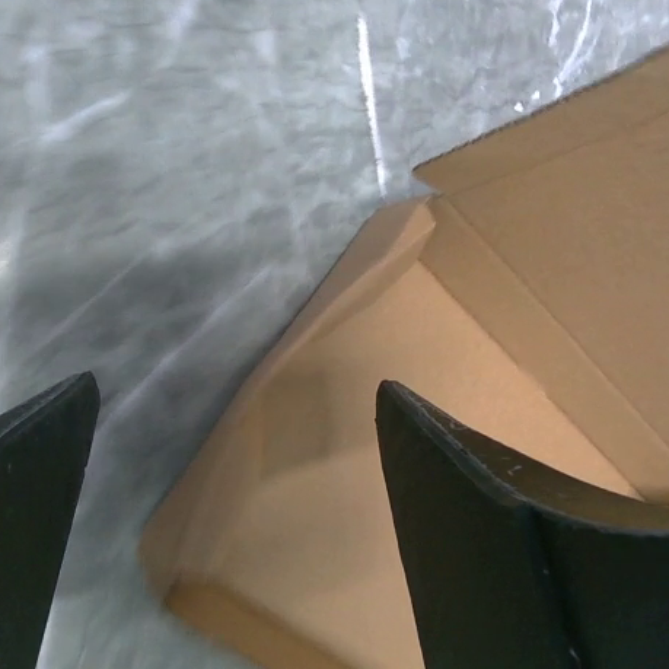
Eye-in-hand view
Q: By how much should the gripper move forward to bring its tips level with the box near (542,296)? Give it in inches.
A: 1.7
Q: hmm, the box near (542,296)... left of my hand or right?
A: right
